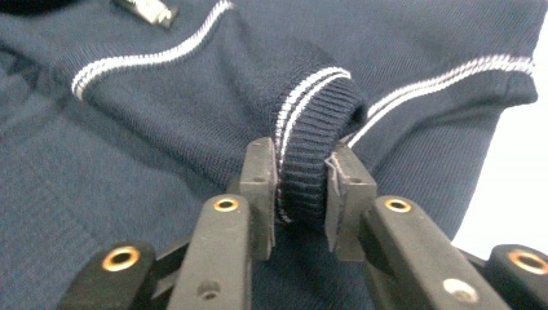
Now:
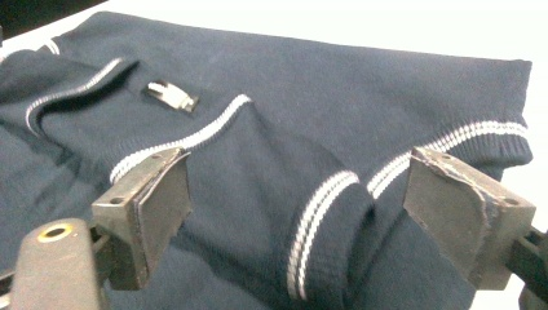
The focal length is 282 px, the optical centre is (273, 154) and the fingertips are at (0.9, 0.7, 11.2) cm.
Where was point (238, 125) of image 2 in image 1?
[220, 35]
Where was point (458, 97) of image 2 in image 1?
[468, 30]
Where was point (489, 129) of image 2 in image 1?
[496, 65]
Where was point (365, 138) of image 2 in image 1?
[362, 69]
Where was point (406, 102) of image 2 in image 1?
[411, 33]
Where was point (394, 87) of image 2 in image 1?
[400, 17]
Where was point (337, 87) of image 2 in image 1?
[337, 12]
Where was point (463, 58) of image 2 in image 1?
out of view
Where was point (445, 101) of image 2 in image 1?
[454, 33]
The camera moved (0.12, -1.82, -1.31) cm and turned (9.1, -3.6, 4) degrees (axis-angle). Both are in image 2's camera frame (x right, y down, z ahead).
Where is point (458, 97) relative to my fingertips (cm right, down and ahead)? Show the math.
Same point in image 1: (468, 30)
Lens distortion: small
Without the rotation = (468, 30) rotated by (-9.1, 3.6, -4) degrees = (475, 63)
Shift in y = 63 - 97 = -34 px
Pixels from centre = 63 - 154 = -91 px
Depth = (focal length * move down - pixels from centre * move ahead) / shift = (282 * (-1.82) - (-91) * (-1.31)) / (-34) = (-513.24 - 119.21) / (-34) = -632.45 / (-34) = 18.6 cm
Right of the camera = (x - centre x) * depth / focal length = (458 - 273) * 18.6 / 282 = 12.2 cm
Down from the camera = (y - centre y) * depth / focal length = (97 - 154) * 18.6 / 282 = -3.8 cm
Offset = (right, down, depth) - fingertips = (12.2, -3.8, 18.6) - (0.9, 0.7, 11.2) = (11.3, -4.5, 7.4) cm
Between the fingers? no
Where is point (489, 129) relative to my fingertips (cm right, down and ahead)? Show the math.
Same point in image 1: (496, 65)
Lens distortion: small
Without the rotation = (496, 65) rotated by (-9.1, 3.6, -4) degrees = (511, 93)
Shift in y = 93 - 129 = -36 px
Pixels from centre = 93 - 154 = -61 px
Depth = (focal length * move down - pixels from centre * move ahead) / shift = (282 * (-1.82) - (-61) * (-1.31)) / (-36) = (-513.24 - 79.91) / (-36) = -593.15 / (-36) = 16.5 cm
Right of the camera ≈ 12.8 cm
Down from the camera ≈ -1.5 cm
Offset = (right, down, depth) - fingertips = (12.8, -1.5, 16.5) - (0.9, 0.7, 11.2) = (11.9, -2.2, 5.3) cm
Between the fingers? no
